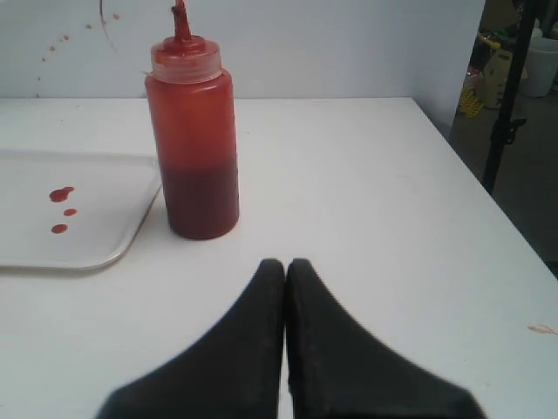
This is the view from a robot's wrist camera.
The 3D distance between the spot at pixel column 294, row 157 and the spot at pixel column 43, row 15 comes to 42.2 cm.
The 3D distance between the spot at pixel column 134, row 302 and the spot at pixel column 142, row 59 comes to 44.7 cm.
The 3D distance between the spot at pixel column 544, row 127 and the spot at pixel column 119, row 288 comes to 267.9 cm.
By my estimate, the spot at pixel column 96, row 68 is 67.0 cm from the camera.
The nearer to the camera, of the spot at pixel column 119, row 288 and the spot at pixel column 294, row 157, is the spot at pixel column 119, row 288.
Of the two, the spot at pixel column 43, row 15 and the spot at pixel column 134, row 302, the one nearest the camera is the spot at pixel column 134, row 302.
The spot at pixel column 142, row 59 appears at a camera distance of 66.3 cm.
